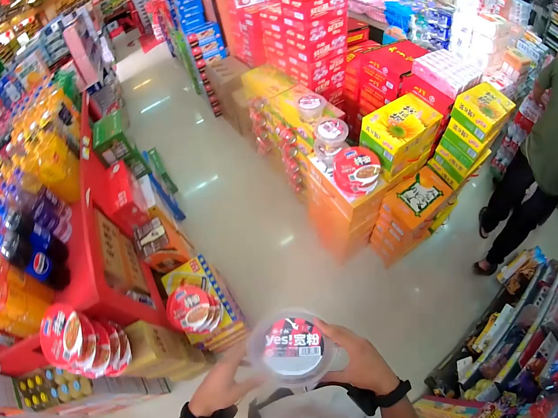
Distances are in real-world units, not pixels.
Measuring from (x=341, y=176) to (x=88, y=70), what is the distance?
2537 mm

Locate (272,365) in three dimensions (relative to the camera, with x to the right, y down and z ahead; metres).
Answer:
(-0.009, 0.255, 0.395)

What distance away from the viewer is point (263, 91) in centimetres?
147.5

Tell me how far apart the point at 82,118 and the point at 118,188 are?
1.770ft

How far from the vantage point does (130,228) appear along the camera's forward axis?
3.993 ft

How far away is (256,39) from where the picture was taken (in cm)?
185.7

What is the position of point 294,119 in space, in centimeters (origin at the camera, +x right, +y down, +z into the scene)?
(8.2, -46.1, 137.3)

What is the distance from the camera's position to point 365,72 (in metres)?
1.334

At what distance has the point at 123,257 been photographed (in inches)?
41.49

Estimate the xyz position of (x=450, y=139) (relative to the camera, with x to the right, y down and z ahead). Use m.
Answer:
(0.845, -0.325, 1.124)

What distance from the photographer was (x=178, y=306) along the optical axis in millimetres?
1011

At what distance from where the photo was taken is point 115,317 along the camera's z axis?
743 mm

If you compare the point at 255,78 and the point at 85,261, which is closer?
the point at 85,261

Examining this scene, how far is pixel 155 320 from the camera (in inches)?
37.54

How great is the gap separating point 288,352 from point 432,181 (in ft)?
4.058

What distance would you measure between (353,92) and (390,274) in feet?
4.251

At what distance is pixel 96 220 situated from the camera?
0.941 meters

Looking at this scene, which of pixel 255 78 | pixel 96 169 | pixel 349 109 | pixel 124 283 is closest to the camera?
pixel 124 283

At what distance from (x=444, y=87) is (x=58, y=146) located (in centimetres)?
169.3

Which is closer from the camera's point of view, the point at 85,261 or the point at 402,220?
the point at 85,261

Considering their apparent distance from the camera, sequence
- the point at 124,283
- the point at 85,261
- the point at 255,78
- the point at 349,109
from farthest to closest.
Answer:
1. the point at 349,109
2. the point at 255,78
3. the point at 124,283
4. the point at 85,261

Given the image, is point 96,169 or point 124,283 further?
point 96,169

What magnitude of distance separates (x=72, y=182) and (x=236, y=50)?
6.217 ft
